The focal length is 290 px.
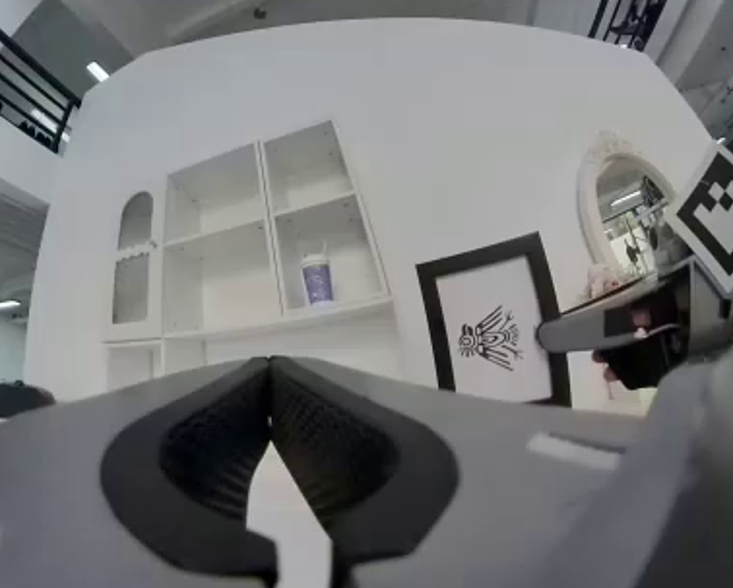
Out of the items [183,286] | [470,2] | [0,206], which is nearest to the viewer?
[183,286]

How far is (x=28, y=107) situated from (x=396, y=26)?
302.2 cm

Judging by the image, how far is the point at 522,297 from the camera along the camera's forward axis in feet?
0.919

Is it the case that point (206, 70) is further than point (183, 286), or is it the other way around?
point (206, 70)

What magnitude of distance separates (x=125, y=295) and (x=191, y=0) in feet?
16.073

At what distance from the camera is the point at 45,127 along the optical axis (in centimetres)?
119.9

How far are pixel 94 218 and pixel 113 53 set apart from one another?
10.159 feet

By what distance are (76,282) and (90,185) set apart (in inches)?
27.94

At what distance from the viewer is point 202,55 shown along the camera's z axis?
1372 mm

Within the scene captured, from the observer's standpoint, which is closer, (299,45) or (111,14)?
(299,45)

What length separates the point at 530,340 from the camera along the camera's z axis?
28.0 cm

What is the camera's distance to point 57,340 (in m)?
1.094

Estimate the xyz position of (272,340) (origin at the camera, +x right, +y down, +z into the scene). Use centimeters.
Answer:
(-32.3, 17.4, 102.0)

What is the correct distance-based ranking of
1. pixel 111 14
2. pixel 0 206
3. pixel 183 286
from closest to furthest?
pixel 183 286
pixel 0 206
pixel 111 14

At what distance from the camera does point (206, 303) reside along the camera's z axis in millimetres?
1050

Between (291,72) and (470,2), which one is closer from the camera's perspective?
(291,72)

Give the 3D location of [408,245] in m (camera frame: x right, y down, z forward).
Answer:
(0.147, -0.163, 1.035)

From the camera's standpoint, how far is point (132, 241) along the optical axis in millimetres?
847

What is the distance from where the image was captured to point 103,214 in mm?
1199

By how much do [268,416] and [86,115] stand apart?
10.191ft

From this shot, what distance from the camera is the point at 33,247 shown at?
185.7cm

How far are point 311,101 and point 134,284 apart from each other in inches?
44.66

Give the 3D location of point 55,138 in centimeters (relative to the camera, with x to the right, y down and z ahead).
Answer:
(-259.1, -120.2, 131.1)
